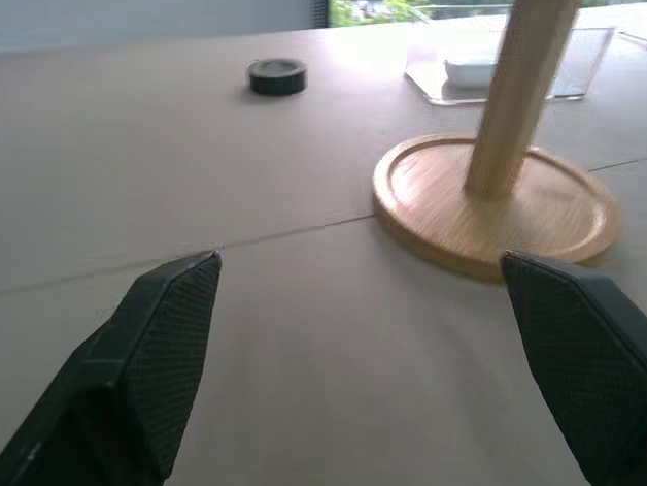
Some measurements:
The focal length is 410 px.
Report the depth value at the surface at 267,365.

About 14.5 centimeters

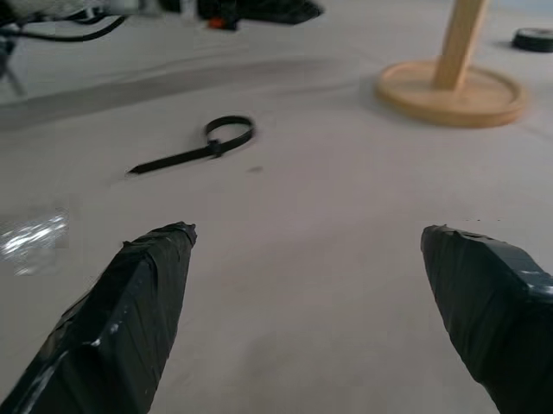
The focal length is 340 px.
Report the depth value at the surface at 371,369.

About 11.9 centimeters

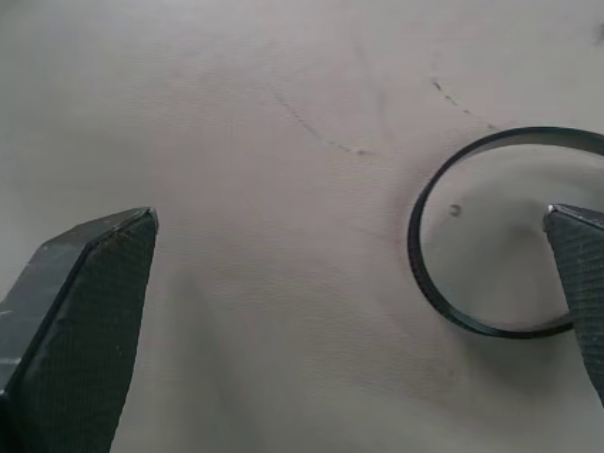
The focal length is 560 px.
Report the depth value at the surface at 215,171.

About 11.6 centimeters

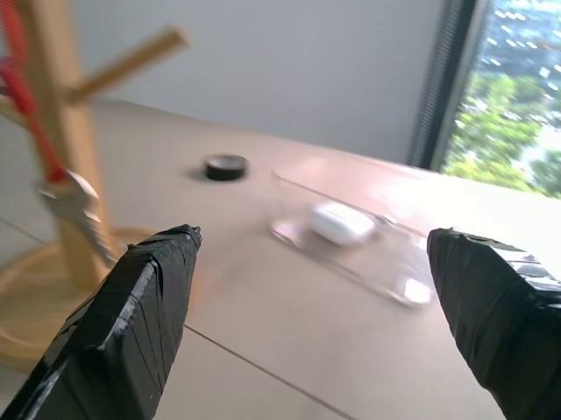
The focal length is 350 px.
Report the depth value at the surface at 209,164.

About 47.1 centimeters

